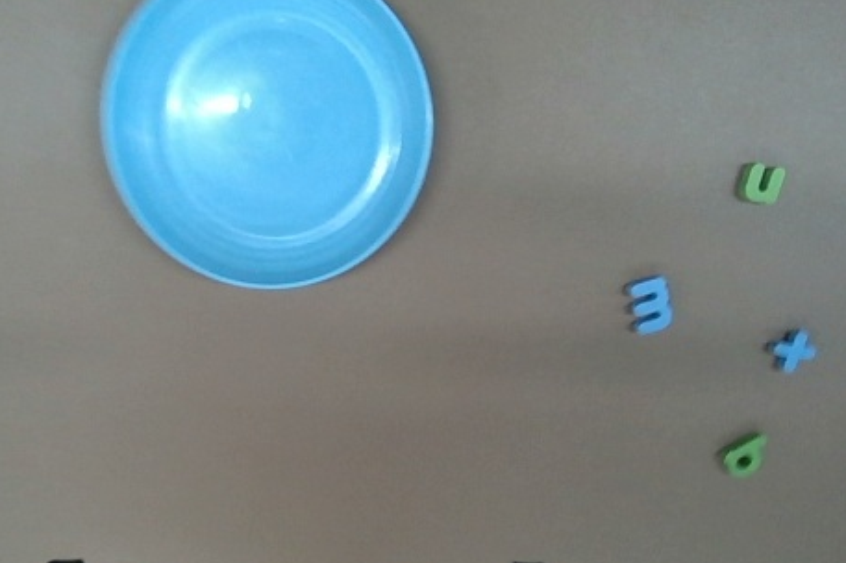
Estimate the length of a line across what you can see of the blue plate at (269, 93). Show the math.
Real size ≈ 19.9 cm
Opposite edges: (102, 119), (432, 119)
Apparent size = 432 - 102 = 330 px
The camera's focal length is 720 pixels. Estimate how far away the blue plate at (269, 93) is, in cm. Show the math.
Depth = focal length · real size / apparent size = 720 · 19.9 / 330 = 43.4 cm
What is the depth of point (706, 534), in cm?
54.3
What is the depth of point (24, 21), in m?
0.44
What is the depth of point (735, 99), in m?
0.46
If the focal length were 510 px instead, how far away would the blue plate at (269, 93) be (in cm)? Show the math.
Depth = focal length · real size / apparent size = 510 · 19.9 / 330 = 30.8 cm
